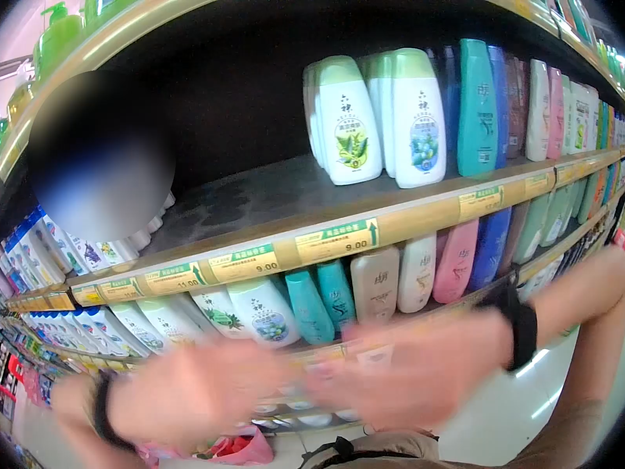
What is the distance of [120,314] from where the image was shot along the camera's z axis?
0.339 m

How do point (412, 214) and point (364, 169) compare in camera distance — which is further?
point (364, 169)

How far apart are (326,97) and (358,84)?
4.2cm

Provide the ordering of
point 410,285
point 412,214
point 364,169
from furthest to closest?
point 410,285
point 364,169
point 412,214

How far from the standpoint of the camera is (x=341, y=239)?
25.1 cm

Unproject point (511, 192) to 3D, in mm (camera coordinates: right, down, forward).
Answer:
(283, -57, 249)

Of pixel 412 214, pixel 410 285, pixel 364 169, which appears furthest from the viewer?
pixel 410 285

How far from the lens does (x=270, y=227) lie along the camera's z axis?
263mm

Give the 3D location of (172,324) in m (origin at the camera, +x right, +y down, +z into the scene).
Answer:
(-0.249, 0.163, 0.355)

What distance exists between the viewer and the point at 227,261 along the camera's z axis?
25.0 cm

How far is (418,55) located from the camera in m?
0.181

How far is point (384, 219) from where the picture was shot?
24.9 cm

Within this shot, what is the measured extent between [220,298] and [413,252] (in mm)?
323

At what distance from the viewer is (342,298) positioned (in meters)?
0.383

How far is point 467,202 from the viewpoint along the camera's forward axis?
24.8cm

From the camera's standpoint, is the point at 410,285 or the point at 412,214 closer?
the point at 412,214

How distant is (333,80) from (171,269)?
0.953 ft

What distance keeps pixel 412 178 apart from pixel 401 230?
64 mm

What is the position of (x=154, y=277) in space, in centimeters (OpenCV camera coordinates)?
(-19.8, 5.6, 25.1)

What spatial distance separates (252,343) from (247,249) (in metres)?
0.303

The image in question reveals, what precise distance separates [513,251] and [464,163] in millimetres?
311

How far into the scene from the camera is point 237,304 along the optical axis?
34.4 cm
